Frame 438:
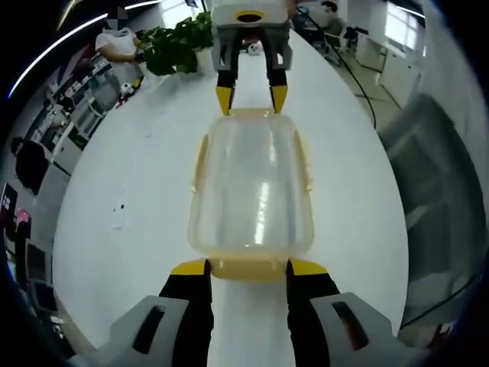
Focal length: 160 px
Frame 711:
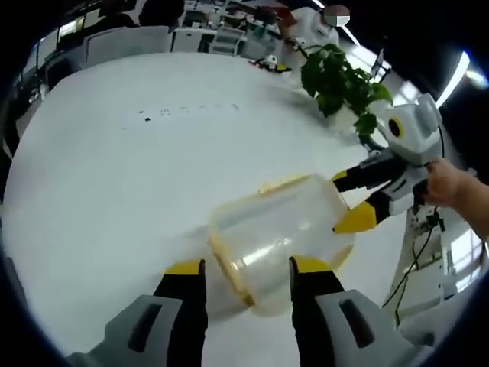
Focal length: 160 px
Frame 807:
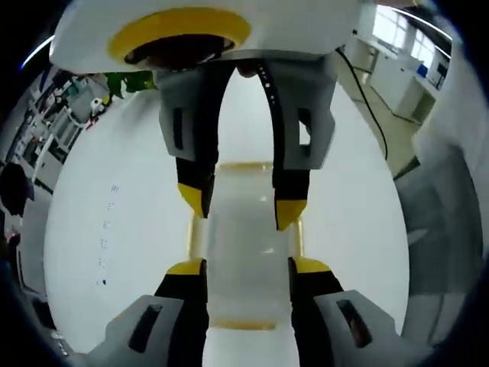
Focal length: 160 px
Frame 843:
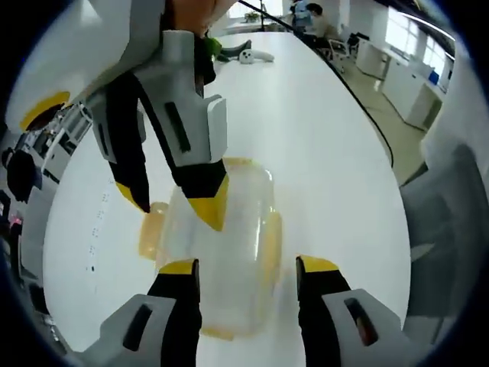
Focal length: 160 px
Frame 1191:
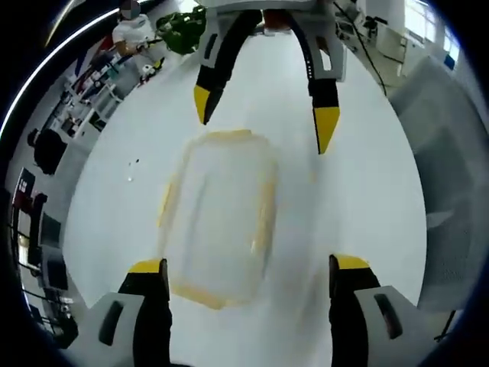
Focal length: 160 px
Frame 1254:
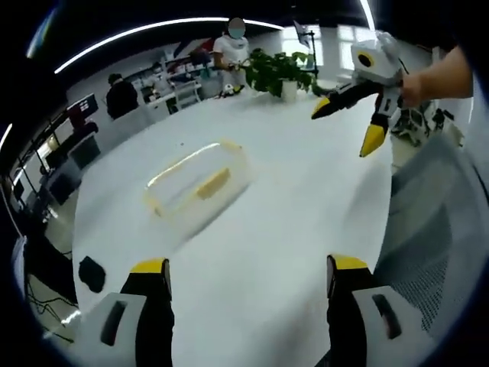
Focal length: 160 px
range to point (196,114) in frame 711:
30cm
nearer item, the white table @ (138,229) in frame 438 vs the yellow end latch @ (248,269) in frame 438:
the yellow end latch
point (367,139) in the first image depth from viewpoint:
28cm
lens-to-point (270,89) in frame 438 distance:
18cm
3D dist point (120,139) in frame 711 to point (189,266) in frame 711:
25cm
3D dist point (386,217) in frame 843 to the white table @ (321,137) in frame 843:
18cm
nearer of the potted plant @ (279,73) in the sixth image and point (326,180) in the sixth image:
point (326,180) in the sixth image
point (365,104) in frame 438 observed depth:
148cm
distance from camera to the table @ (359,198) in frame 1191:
18cm
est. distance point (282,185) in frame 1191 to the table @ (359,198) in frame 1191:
11cm
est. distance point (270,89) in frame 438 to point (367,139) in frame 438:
26cm
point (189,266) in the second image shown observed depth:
9cm
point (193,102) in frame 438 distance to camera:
43cm
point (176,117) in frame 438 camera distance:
40cm
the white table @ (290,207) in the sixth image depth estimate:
26cm
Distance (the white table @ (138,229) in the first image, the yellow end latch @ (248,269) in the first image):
27cm
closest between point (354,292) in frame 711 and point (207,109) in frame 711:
point (354,292) in frame 711
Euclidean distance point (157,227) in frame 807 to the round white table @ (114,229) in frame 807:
11cm
